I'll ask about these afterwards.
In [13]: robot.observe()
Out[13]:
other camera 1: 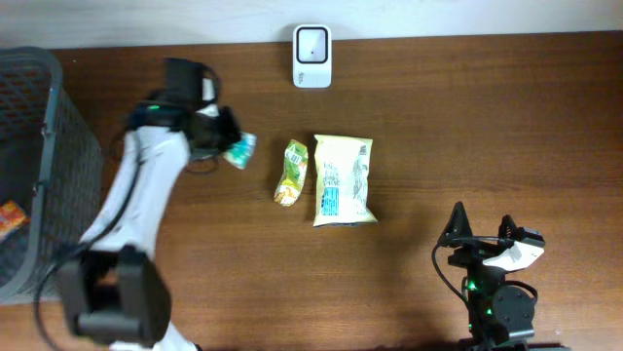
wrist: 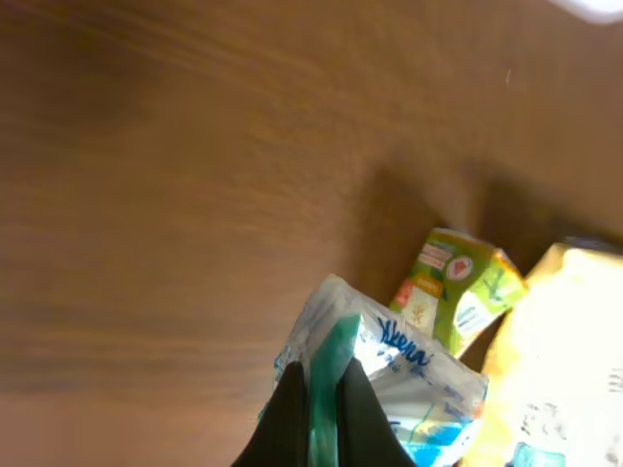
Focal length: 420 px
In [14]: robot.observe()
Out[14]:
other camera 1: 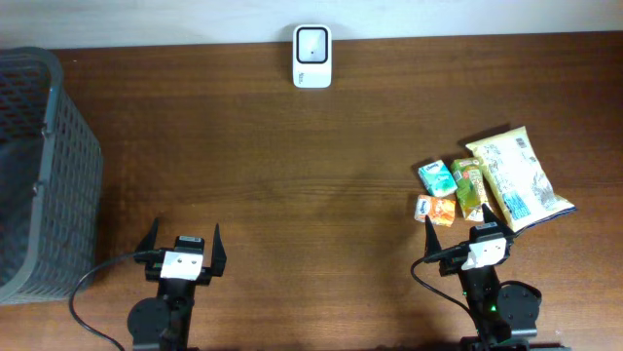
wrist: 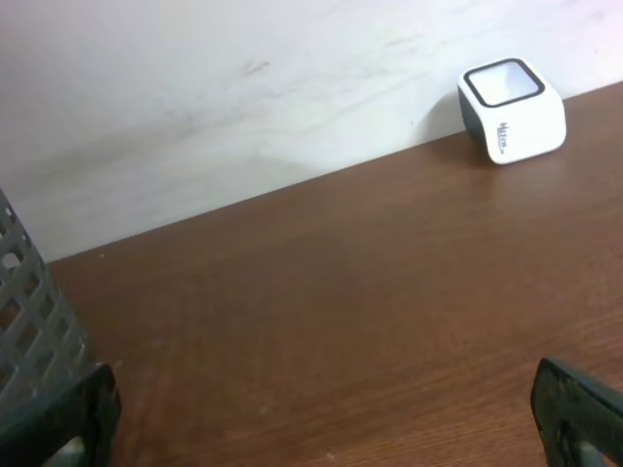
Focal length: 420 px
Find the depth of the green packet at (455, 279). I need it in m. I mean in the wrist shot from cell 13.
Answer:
0.223 m.
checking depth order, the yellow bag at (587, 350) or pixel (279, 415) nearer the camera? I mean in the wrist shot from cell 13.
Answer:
Pixel (279, 415).
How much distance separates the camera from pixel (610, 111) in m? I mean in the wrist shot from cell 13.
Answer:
0.289 m.
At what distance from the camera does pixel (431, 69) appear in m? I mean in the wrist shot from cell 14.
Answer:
0.567 m.
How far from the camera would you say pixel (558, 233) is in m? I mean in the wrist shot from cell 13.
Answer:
0.289 m.
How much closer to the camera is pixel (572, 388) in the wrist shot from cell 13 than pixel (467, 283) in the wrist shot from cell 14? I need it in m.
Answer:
0.094 m.
